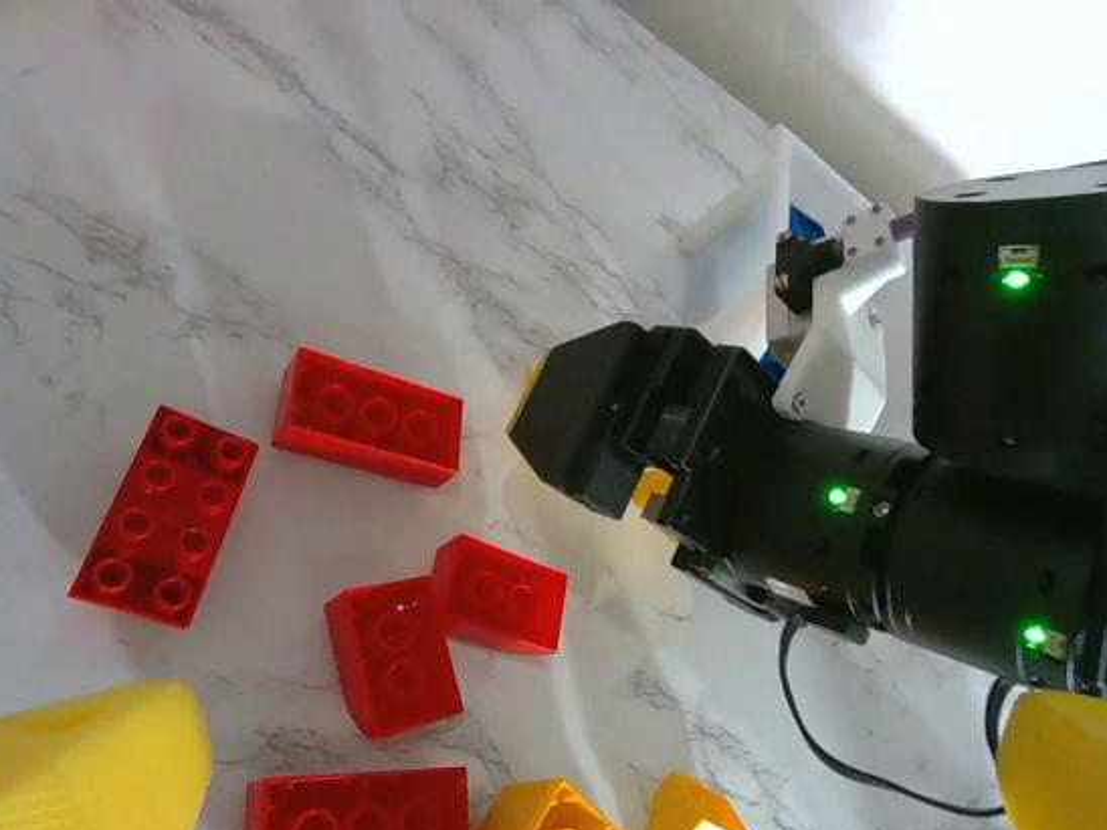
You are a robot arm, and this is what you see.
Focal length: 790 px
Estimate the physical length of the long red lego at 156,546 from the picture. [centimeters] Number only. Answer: 6.1
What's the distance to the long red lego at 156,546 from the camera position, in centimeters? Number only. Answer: 22.6
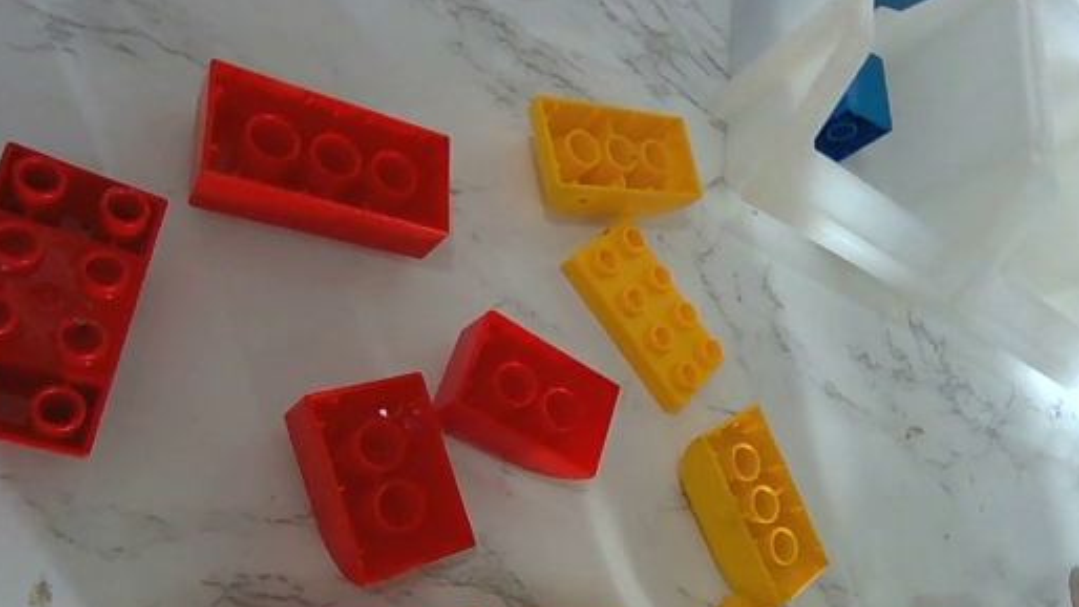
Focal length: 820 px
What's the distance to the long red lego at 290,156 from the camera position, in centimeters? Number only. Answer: 20.7
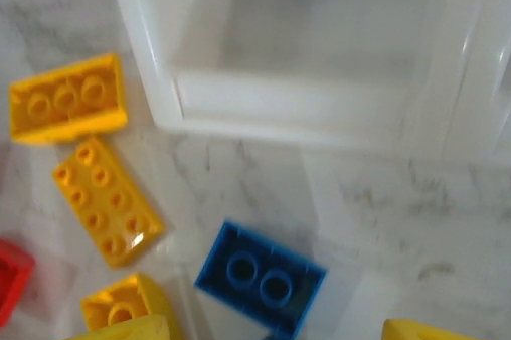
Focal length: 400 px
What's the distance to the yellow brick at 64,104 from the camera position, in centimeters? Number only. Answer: 20.3
